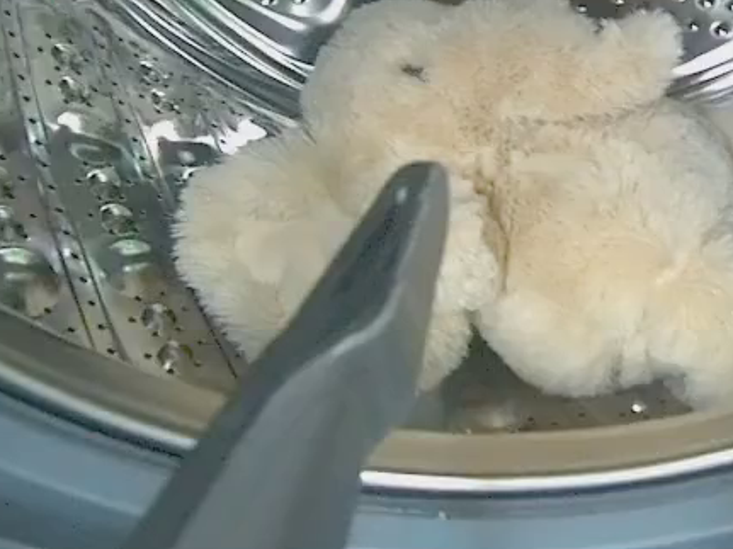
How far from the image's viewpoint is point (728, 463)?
202 mm

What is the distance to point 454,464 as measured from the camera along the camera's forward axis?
220mm

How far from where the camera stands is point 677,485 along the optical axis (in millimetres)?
204

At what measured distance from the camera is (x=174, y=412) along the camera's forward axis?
8.31 inches

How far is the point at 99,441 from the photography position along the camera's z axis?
7.91 inches
